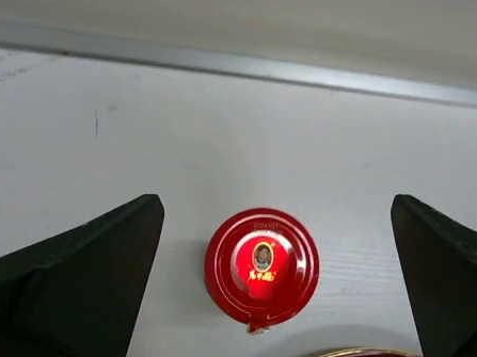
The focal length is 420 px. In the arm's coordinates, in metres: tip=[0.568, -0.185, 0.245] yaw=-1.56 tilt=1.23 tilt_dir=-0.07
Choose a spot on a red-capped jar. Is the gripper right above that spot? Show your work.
Red-capped jar: pixel (261, 254)
Spot straight below the gripper: (243, 241)
Offset right in the picture ≈ 0.011 m
Offset up in the picture ≈ -0.006 m
Picture right, in the arm's axes = (cos(yaw), sin(yaw)) = (cos(-1.56), sin(-1.56)) = (0.011, -1.000)
Picture up, in the arm's axes = (-sin(yaw), cos(yaw)) = (1.000, 0.011)
Move = offset right · picture right + offset up · picture up = 0.011 · (0.011, -1.000) + (-0.006) · (1.000, 0.011) = (-0.006, -0.011) m
Target = tip + move = (0.568, -0.185) + (-0.006, -0.011) = (0.562, -0.196) m
Distance to move = √((-0.006)² + (-0.011)²) = 0.013 m
Lined up (within 0.02 m)? 0.013 < 0.02, so yes
